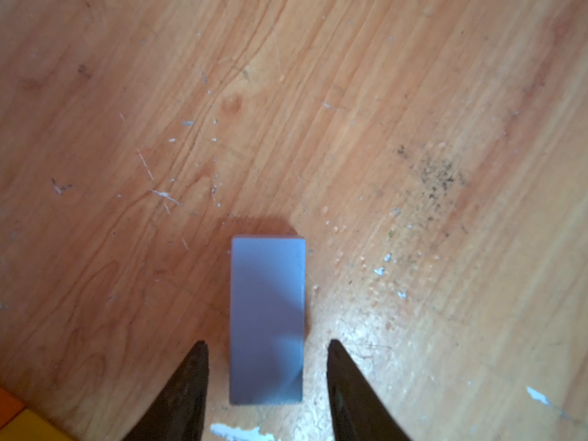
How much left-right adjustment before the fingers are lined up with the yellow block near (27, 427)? left 91 millimeters
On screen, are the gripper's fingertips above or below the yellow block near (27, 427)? above
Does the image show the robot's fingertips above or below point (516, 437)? above
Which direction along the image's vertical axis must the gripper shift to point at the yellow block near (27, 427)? down
